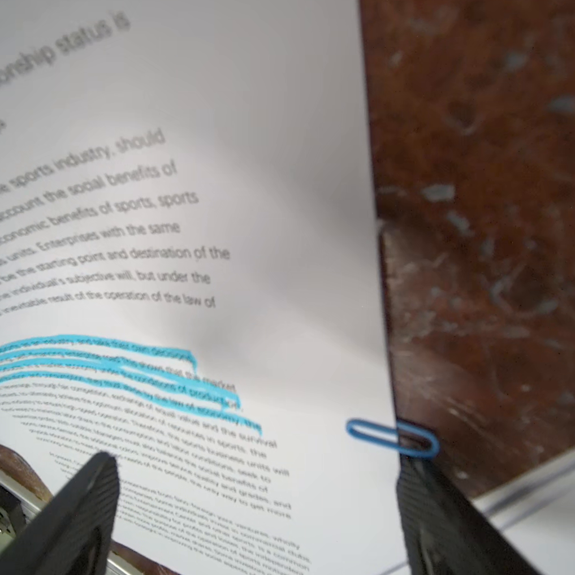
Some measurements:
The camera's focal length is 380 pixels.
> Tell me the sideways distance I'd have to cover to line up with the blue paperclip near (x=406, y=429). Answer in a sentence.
To line the gripper up with the blue paperclip near (x=406, y=429), it needs to move 0.034m to the right.
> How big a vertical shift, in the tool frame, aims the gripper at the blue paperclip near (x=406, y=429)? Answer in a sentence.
Looking through the wrist camera, the vertical separation between the gripper's forward line and the blue paperclip near (x=406, y=429) is 0.014m up.
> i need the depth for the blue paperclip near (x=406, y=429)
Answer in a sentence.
Along the camera's viewing axis, the blue paperclip near (x=406, y=429) is 0.089m out.
